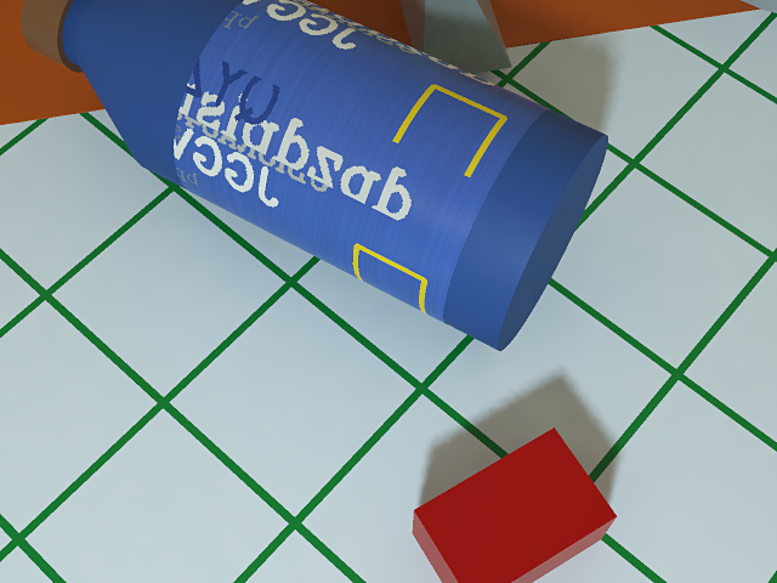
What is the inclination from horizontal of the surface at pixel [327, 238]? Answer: 80 deg.
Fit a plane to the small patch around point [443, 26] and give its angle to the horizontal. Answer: 90 deg.
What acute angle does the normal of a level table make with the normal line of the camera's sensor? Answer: 28 deg.
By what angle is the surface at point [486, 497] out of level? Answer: 0 deg.
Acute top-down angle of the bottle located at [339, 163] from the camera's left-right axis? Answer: 30 deg.
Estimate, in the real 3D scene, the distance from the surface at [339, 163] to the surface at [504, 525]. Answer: 9 cm.
